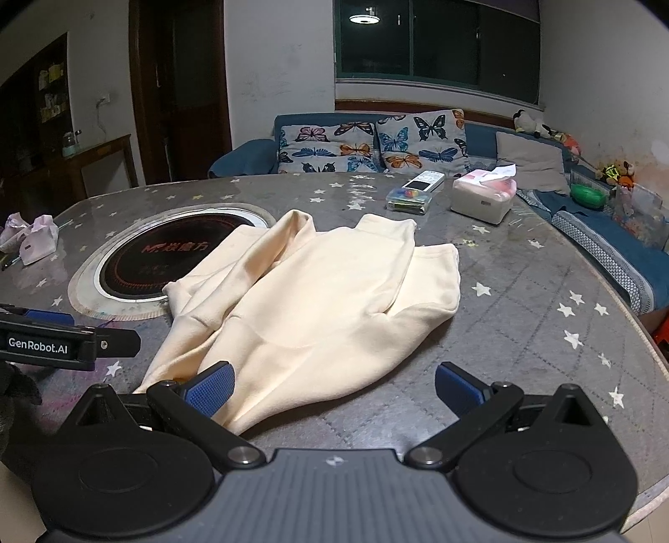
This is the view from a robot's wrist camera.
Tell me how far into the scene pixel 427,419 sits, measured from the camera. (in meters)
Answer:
Maybe 0.181 meters.
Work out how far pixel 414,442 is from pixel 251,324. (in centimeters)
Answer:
12.4 centimeters or so.
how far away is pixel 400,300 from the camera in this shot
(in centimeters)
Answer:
Close to 26.8 centimeters.
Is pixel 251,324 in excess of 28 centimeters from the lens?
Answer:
nope
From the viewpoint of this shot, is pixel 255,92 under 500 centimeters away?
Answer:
yep
